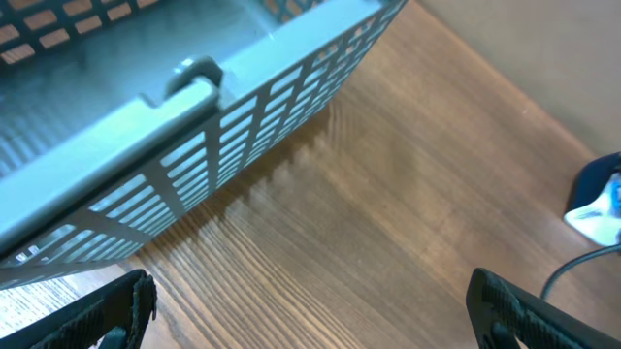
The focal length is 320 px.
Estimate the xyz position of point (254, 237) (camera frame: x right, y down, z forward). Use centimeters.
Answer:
(-6.5, 7.1, 36.3)

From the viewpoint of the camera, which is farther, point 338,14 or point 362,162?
point 362,162

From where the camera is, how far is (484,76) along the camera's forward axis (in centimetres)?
54.7

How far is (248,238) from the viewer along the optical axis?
1.183ft

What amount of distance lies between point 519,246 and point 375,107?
288 millimetres

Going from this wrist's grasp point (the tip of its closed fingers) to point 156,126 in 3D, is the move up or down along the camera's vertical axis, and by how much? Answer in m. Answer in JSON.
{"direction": "up", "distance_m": 0.048}

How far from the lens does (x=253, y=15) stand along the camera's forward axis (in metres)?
0.428

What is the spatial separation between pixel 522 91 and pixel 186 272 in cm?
61.3

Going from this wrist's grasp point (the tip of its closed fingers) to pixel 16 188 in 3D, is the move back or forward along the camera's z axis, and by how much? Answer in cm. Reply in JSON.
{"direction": "back", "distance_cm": 1.8}

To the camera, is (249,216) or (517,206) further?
(517,206)

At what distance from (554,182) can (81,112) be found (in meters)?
0.668

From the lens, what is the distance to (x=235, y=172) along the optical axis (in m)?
0.328

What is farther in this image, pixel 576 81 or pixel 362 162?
pixel 576 81

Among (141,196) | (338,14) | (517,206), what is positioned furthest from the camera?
(517,206)

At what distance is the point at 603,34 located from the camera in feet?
1.463

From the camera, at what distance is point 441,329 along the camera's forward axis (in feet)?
1.244

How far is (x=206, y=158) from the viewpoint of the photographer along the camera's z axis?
199 mm

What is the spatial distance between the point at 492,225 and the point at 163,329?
43.7 cm

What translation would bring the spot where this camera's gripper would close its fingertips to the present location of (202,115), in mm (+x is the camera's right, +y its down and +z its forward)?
(-34, -53, 5)

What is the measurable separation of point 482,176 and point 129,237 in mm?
463

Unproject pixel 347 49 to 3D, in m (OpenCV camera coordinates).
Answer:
(0.027, -0.094, 0.234)

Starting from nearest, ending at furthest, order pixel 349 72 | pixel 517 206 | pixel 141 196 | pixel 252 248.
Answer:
pixel 141 196, pixel 349 72, pixel 252 248, pixel 517 206

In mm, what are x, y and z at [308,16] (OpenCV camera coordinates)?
(-1, -65, 128)

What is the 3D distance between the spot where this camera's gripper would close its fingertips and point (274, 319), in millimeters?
276

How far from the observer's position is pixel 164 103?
0.307 feet

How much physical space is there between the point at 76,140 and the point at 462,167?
1.581ft

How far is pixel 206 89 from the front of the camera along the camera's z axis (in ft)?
0.320
